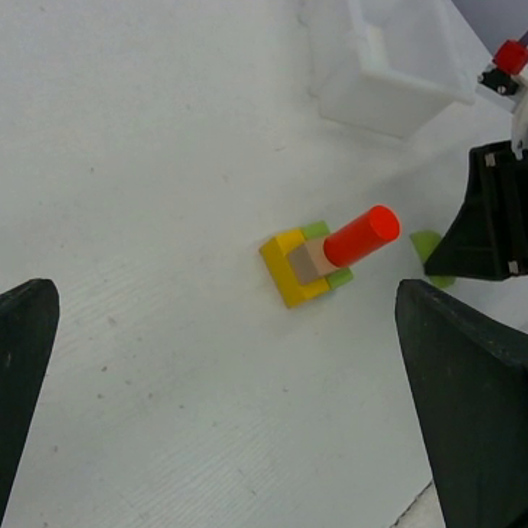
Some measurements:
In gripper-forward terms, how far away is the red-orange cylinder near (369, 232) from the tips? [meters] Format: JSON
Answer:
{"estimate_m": 0.146}
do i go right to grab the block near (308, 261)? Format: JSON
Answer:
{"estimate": true}
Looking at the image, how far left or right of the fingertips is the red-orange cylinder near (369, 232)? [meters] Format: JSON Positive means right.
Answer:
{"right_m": 0.081}
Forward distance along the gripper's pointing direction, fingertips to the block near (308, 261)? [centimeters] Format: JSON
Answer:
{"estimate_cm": 15.5}
